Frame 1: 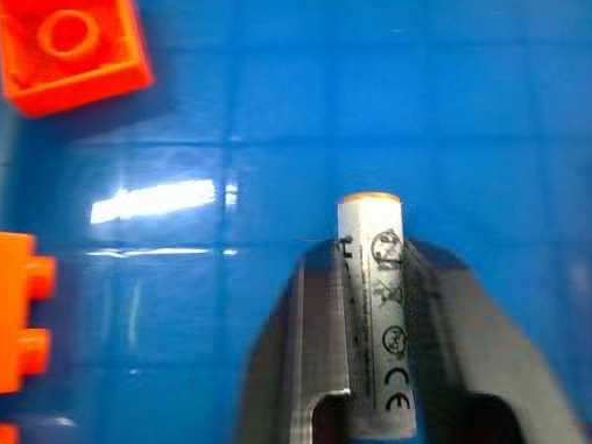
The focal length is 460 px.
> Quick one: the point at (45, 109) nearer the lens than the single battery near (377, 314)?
no
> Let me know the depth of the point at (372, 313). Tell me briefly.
I'd say 0.093 m.
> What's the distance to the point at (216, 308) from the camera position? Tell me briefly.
It's 0.117 m away.
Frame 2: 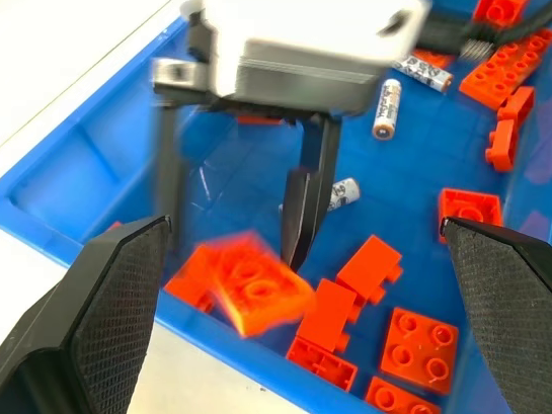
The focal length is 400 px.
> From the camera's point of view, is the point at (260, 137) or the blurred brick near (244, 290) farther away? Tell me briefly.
The more distant is the point at (260, 137).
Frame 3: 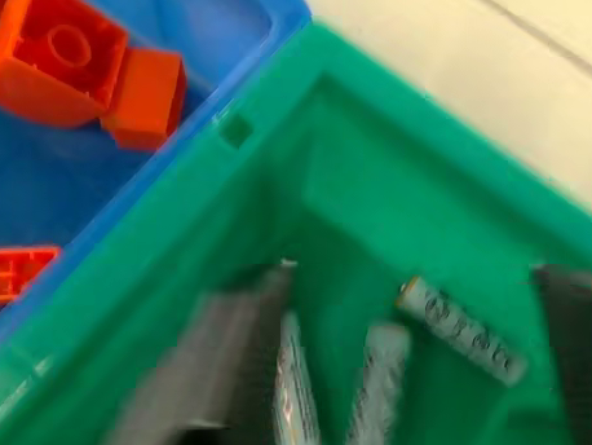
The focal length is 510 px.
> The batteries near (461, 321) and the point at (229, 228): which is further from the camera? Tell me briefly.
My answer is the batteries near (461, 321).
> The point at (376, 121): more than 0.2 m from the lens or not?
no
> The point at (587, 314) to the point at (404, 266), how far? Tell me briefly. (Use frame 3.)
roughly 0.104 m
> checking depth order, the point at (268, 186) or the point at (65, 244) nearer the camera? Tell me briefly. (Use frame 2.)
Closer: the point at (65, 244)
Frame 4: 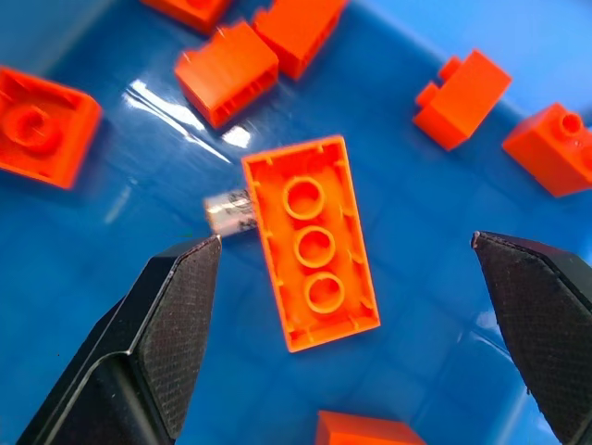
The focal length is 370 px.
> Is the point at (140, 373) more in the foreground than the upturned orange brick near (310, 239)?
yes
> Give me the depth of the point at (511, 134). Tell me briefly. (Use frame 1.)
Roughly 0.129 m.
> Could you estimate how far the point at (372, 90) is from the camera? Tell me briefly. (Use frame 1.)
Depth: 0.133 m.
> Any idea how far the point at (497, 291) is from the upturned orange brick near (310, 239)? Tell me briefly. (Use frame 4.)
About 0.058 m, straight-line.
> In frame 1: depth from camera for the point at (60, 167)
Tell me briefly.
0.126 m, roughly.
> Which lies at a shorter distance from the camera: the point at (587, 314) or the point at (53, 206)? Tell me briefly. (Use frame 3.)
The point at (587, 314), it seems.
